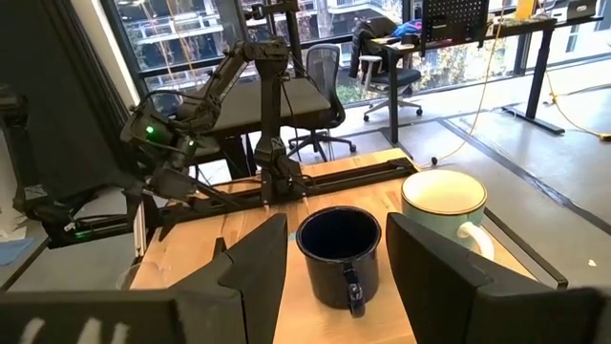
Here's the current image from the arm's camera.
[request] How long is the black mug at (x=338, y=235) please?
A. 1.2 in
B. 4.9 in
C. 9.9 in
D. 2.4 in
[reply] B
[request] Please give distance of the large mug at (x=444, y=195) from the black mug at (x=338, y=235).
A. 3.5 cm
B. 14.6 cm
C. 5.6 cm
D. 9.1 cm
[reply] B
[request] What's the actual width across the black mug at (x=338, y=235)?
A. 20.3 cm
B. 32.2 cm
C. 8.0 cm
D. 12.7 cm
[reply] C
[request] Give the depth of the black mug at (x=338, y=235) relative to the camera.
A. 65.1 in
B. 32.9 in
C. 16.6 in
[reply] C
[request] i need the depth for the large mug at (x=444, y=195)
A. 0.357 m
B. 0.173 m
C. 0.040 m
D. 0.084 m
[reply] A
